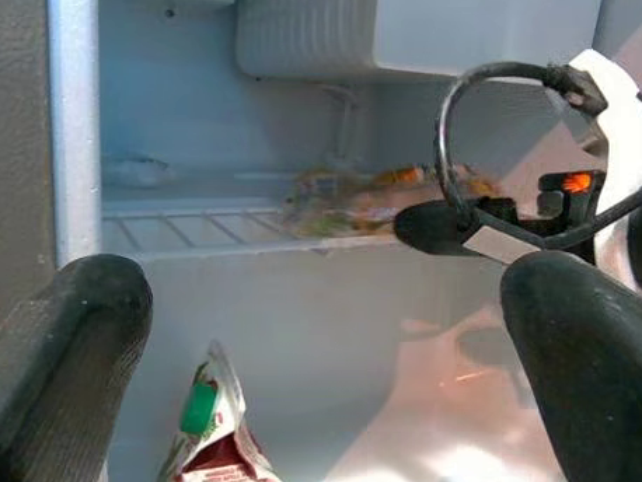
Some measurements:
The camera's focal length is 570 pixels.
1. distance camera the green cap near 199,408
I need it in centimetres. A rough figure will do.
Approximately 34 cm
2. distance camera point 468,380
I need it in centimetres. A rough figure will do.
Approximately 50 cm
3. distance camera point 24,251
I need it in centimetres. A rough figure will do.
Approximately 19 cm
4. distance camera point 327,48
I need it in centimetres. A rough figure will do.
Approximately 38 cm
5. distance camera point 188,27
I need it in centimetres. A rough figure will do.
Approximately 50 cm
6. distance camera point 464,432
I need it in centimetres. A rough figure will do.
Approximately 46 cm
